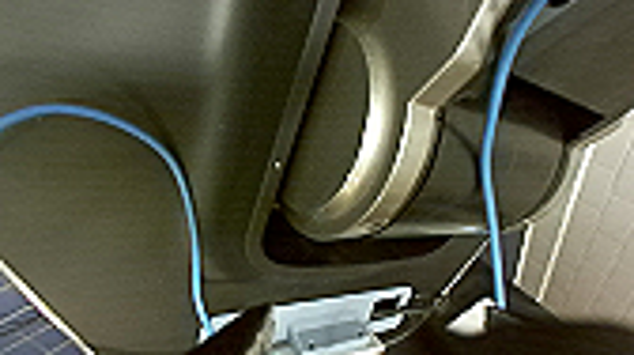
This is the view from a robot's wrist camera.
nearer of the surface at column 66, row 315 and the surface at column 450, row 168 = the surface at column 450, row 168
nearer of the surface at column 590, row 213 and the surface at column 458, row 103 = the surface at column 458, row 103
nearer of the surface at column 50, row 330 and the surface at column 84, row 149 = the surface at column 84, row 149
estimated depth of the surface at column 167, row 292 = 21 cm
